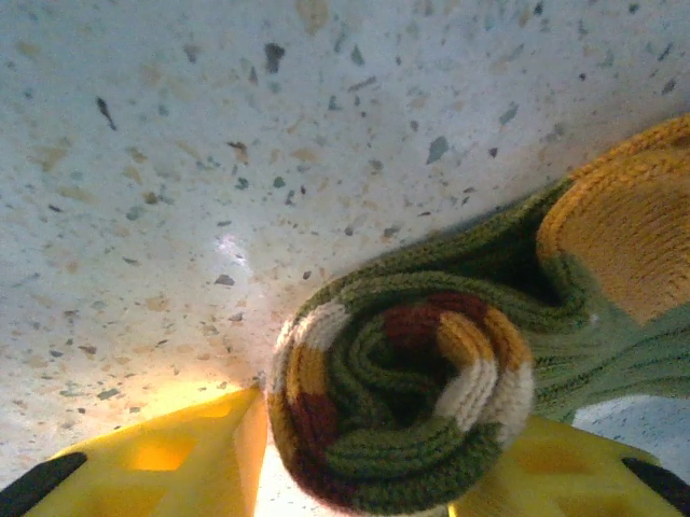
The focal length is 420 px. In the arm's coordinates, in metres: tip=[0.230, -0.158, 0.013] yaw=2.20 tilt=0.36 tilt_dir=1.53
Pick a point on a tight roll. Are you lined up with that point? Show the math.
Tight roll: at (404, 400)
Going straight down, the gripper lands at: (342, 387)
Error right in the picture ≈ 0.007 m
Error up in the picture ≈ 0.018 m (measured parallel to the ground, though from here the point appears below the landing spot)
Picture right, in the arm's axes = (cos(yaw), sin(yaw)) = (cos(2.20), sin(2.20)) = (-0.589, 0.808)
Picture up, in the arm's axes = (-sin(yaw), cos(yaw)) = (-0.808, -0.589)
Move = error right · picture right + error up · picture up = 0.007 · (-0.589, 0.808) + 0.018 · (-0.808, -0.589) = (-0.019, -0.005) m
Goal = tip + move = (0.230, -0.158) + (-0.019, -0.005) = (0.211, -0.163) m
Length of the move = √((-0.019)² + (-0.005)²) = 0.01965 m
Lined up (within 0.02 m)? 0.01965 < 0.02, so yes
